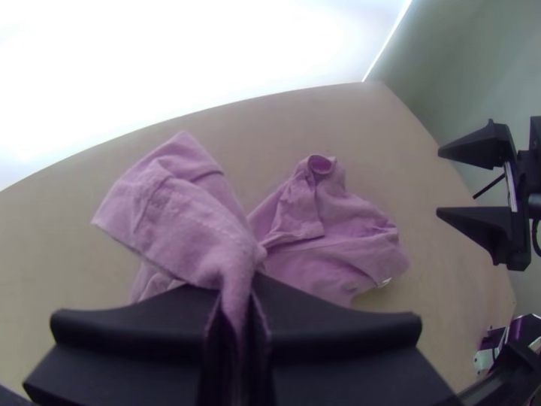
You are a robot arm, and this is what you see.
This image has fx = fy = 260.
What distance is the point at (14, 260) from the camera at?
It's 0.195 meters away.

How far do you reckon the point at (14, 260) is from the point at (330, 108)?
The distance is about 0.576 meters.

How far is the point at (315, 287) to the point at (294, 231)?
Best guess: 0.073 meters.

